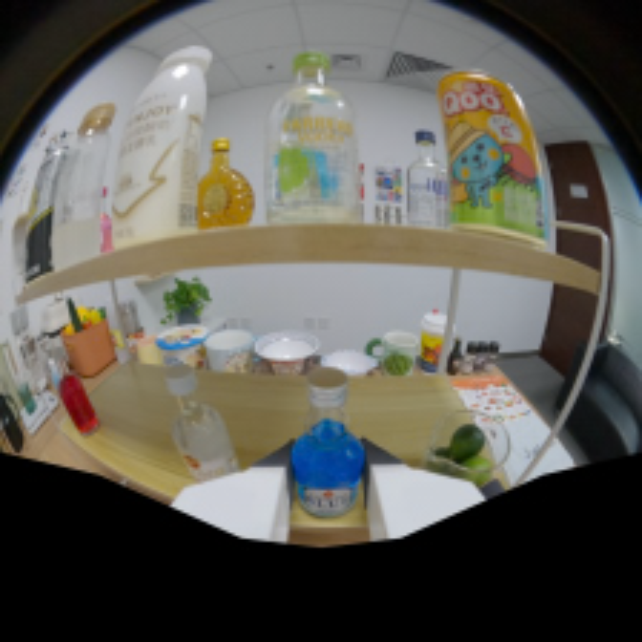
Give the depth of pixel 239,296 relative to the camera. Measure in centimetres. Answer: about 200.1 centimetres
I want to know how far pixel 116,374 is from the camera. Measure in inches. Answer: about 11.0 inches
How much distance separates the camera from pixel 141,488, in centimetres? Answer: about 13.0 centimetres
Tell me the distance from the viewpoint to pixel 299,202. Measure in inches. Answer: about 3.1 inches
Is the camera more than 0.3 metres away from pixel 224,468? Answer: no
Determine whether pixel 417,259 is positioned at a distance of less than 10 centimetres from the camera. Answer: yes
